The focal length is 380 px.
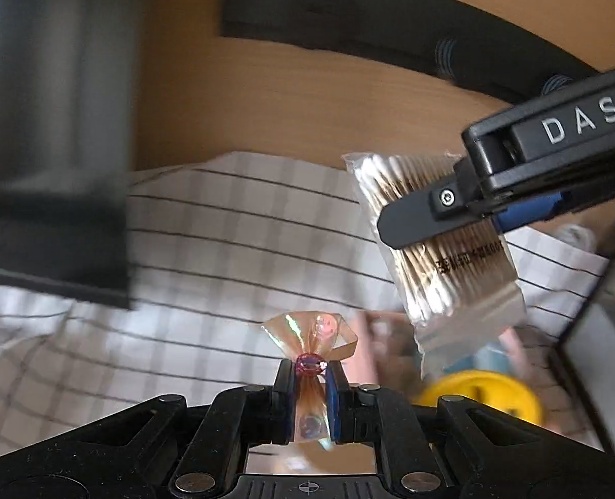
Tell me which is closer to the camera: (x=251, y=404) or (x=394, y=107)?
(x=251, y=404)

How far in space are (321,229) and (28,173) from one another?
0.295 metres

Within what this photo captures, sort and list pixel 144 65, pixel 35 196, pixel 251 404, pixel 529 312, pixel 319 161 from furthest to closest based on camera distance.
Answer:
1. pixel 529 312
2. pixel 319 161
3. pixel 144 65
4. pixel 35 196
5. pixel 251 404

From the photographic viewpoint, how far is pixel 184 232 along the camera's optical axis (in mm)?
385

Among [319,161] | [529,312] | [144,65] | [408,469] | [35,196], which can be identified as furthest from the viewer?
[529,312]

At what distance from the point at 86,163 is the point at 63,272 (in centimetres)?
11.3

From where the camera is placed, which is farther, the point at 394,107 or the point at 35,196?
the point at 394,107

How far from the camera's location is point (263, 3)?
0.952 feet

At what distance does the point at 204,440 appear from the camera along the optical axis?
0.070 m

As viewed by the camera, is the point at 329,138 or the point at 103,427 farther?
the point at 329,138

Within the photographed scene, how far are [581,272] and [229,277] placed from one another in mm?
469

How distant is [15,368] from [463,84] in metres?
0.512

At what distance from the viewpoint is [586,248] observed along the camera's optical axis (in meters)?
0.428

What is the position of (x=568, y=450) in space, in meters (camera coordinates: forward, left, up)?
(0.056, -0.053, -0.040)

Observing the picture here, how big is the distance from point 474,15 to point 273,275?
0.339 meters

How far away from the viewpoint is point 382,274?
1.400 ft

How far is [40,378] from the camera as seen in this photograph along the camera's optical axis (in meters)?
0.279

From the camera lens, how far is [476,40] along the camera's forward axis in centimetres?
30.4

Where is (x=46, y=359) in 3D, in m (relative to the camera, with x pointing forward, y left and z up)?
(0.296, 0.255, -0.103)

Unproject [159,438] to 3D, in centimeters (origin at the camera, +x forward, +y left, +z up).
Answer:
(6.9, 3.2, -4.0)

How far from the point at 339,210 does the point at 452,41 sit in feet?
0.709

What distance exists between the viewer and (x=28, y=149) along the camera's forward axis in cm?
22.7

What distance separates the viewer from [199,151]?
37.4 centimetres
